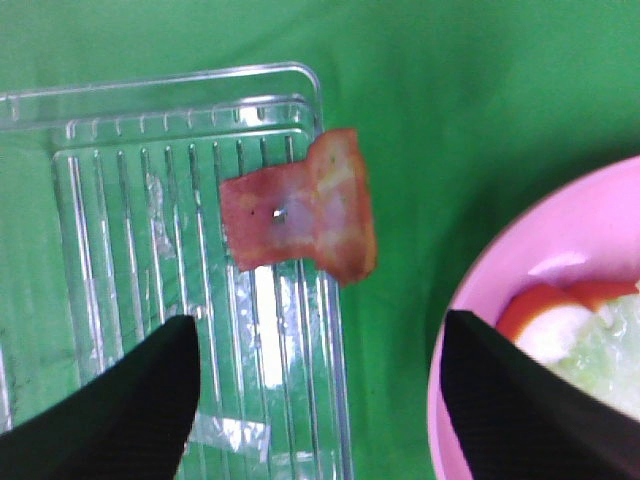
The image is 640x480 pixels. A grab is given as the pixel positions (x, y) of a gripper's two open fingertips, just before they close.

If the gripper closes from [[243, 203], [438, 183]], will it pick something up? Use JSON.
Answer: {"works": true}

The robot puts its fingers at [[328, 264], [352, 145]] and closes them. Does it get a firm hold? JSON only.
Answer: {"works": false, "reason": "too_narrow"}

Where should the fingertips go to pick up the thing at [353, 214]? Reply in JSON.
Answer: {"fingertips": [[280, 212], [401, 198]]}

